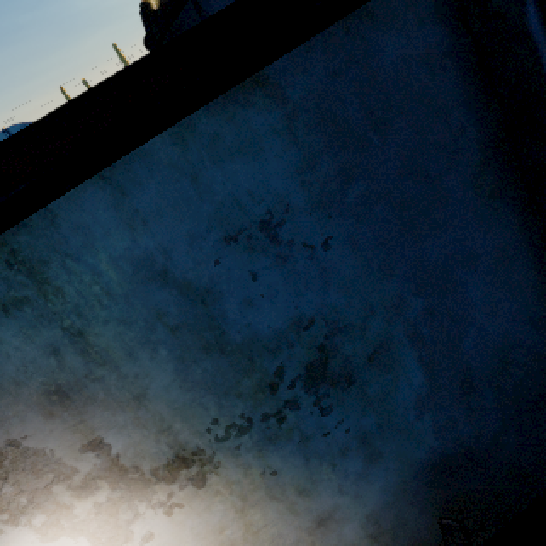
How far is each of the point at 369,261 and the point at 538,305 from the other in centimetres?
116

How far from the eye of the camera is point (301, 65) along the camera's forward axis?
7.75ft

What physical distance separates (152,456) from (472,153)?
7.07 ft

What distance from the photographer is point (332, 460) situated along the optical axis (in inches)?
114

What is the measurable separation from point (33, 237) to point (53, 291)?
23 cm

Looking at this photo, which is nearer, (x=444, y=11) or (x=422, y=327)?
(x=444, y=11)

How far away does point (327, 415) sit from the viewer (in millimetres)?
2823

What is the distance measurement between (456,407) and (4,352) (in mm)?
2324

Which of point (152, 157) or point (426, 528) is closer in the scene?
point (152, 157)

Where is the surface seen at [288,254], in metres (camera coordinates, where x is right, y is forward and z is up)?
(0.08, 2.55, 0.08)

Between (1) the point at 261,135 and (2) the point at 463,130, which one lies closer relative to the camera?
(1) the point at 261,135

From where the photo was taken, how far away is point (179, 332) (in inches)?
98.1

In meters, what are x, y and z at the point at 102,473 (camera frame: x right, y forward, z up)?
(-0.77, 2.55, -0.92)

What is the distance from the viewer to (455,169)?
269 cm

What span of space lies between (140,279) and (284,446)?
114 cm

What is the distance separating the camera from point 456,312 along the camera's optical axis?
114 inches

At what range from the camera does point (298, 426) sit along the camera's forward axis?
2.79 m

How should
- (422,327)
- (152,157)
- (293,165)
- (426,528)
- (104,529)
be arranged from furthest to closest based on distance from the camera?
(426,528)
(422,327)
(104,529)
(293,165)
(152,157)

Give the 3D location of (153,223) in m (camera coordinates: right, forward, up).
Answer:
(-0.49, 2.35, 0.20)

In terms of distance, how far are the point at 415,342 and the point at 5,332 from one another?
1934 millimetres

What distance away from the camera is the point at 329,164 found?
2501mm

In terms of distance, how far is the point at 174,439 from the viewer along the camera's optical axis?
261cm

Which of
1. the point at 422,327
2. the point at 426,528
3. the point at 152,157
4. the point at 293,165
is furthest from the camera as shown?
the point at 426,528
